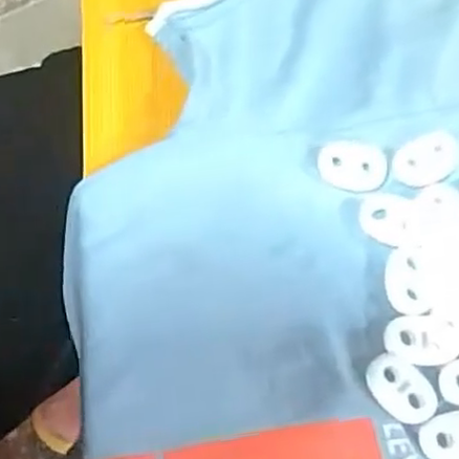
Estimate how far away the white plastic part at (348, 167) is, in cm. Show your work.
Opposite edges: (316, 166), (388, 166)
Actual size: about 2.4 cm
Size in the image = 388 - 316 = 72 px
Focal length: about 710 px
Depth = focal length * actual size / size in the image = 710 * 2.4 / 72 = 23.7 cm
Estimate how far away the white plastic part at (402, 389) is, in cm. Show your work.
Opposite edges: (374, 359), (428, 420)
Actual size: about 2.4 cm
Size in the image = sqrt((428 - 374)^2 + (420 - 359)^2) = 81 px
Depth = focal length * actual size / size in the image = 710 * 2.4 / 81 = 21.0 cm
